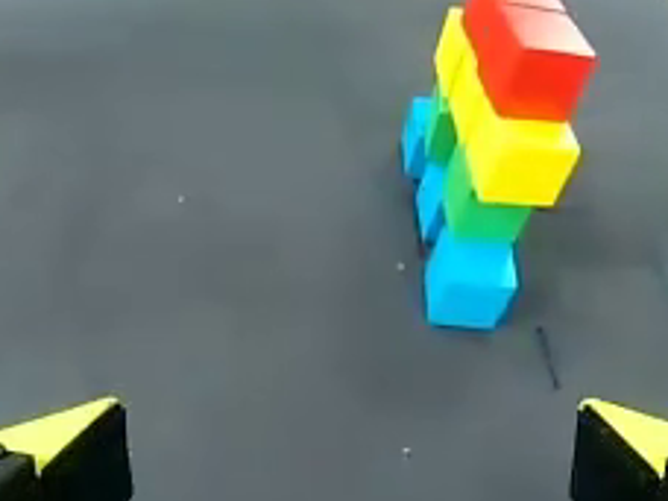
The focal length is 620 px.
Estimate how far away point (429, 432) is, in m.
0.220
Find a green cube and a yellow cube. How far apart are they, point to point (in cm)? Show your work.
Green cube: at (481, 221), depth ≈ 23.3 cm
Yellow cube: at (520, 162), depth ≈ 21.0 cm
Difference across the image ≈ 2.3 cm
Depth difference = 23.3 − 21.0 = 2.3 cm
Distance = √(difference across the image² + depth difference²) = √(2.3² + 2.3²) = 3.3 cm
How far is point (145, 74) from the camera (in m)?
0.338
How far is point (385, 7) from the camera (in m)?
0.438
